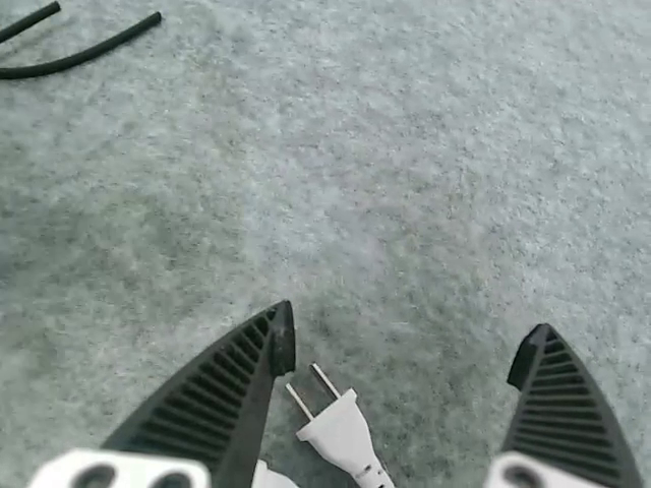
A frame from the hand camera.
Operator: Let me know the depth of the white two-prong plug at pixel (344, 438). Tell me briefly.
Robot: The camera is 15.7 cm from the white two-prong plug at pixel (344, 438).
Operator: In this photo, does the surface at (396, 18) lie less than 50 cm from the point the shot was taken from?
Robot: Yes.
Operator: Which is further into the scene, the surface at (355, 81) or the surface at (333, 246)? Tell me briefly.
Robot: I think the surface at (355, 81).
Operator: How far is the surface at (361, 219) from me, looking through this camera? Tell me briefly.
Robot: I'd estimate 20.2 cm.
